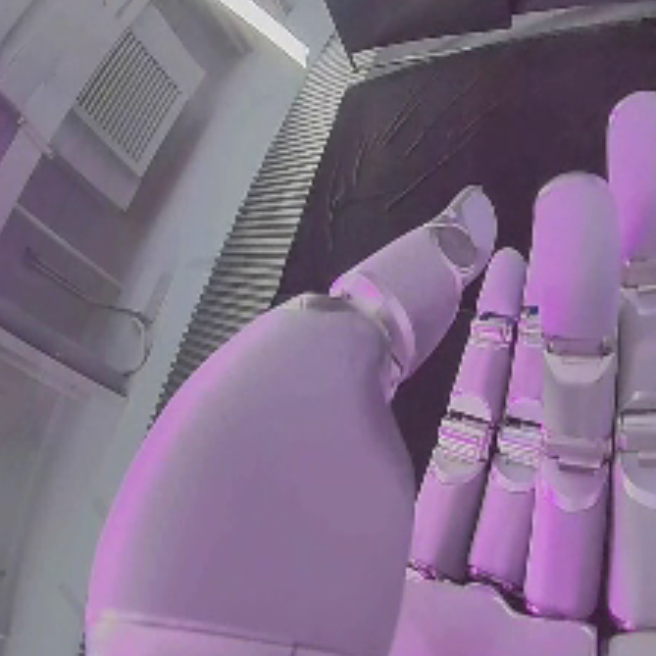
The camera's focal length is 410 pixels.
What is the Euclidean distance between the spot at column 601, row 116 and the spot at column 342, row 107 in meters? 0.93 m.
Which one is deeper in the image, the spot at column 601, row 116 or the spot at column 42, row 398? The spot at column 42, row 398.
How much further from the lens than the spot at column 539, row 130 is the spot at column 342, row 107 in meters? 0.57 m.
